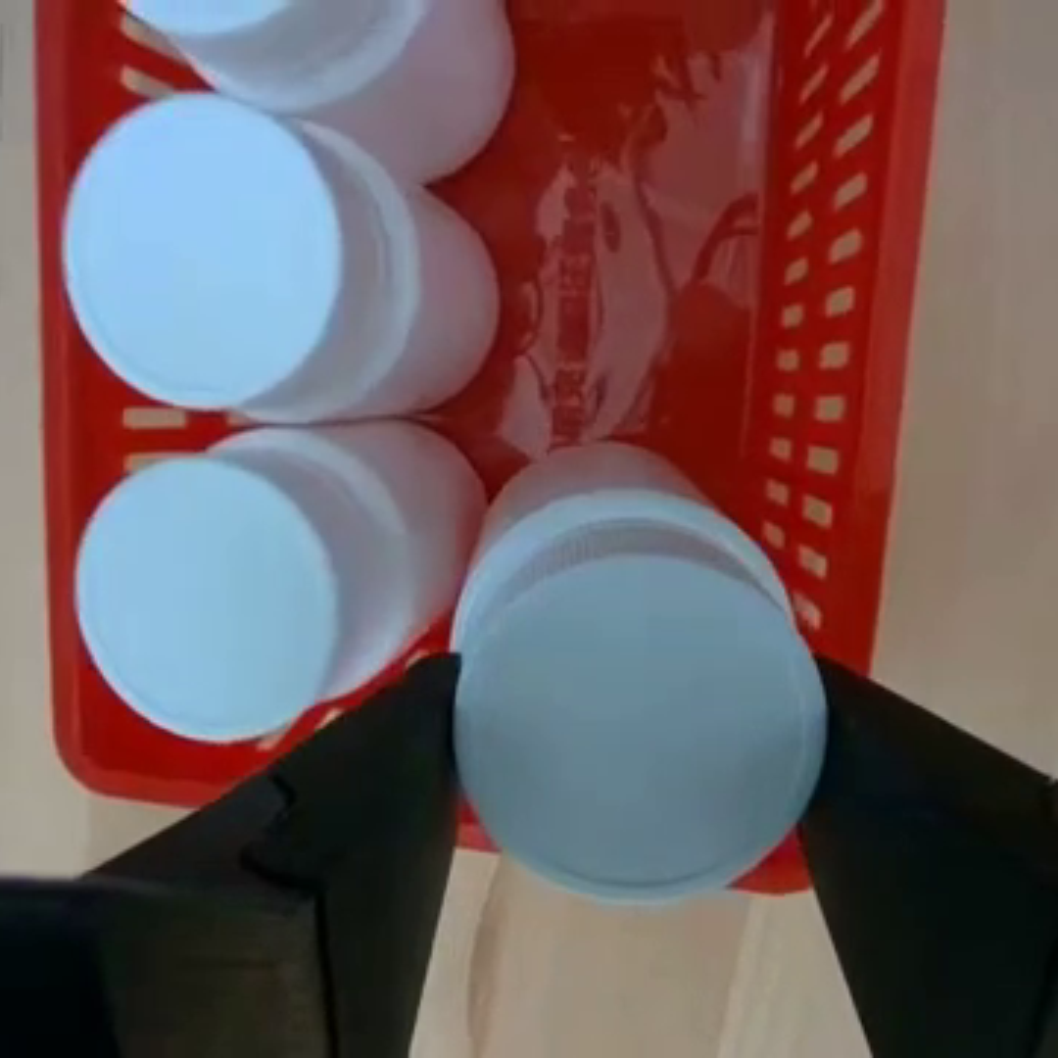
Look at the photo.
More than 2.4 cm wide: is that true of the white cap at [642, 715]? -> yes
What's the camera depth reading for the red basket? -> 16.4 cm
